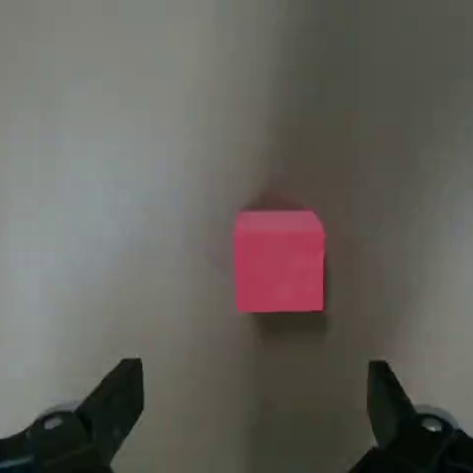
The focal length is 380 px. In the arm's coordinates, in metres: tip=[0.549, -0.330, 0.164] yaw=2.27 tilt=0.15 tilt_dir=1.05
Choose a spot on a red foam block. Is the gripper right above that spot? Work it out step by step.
Red foam block: at (278, 261)
Going straight down, the gripper lands at: (259, 278)
Gap right in the image ≈ 0.013 m
Gap up in the image ≈ 0.011 m
Image right, in the arm's axes = (cos(yaw), sin(yaw)) = (cos(2.27), sin(2.27)) = (-0.644, 0.765)
Image up, in the arm's axes = (-sin(yaw), cos(yaw)) = (-0.765, -0.644)
Move = gap right × image right + gap up × image up = 0.013 × (-0.644, 0.765) + 0.011 × (-0.765, -0.644) = (-0.017, 0.003) m
New position = tip + move = (0.549, -0.330) + (-0.017, 0.003) = (0.532, -0.327) m
Distance to move = √((-0.017)² + 0.003²) = 0.017 m
Lined up (within 0.02 m)? 0.017 < 0.02, so yes
